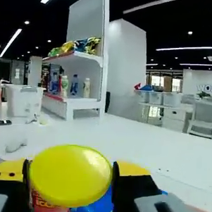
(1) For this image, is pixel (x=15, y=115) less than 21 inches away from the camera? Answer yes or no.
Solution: no
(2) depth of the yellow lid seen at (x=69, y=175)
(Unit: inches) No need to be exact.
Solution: 4
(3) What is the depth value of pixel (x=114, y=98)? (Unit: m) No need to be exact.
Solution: 2.27
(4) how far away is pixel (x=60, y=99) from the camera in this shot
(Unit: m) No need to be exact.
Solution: 1.11
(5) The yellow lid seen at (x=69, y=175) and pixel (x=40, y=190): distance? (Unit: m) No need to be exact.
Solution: 0.02
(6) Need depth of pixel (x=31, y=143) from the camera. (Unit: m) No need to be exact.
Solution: 0.61
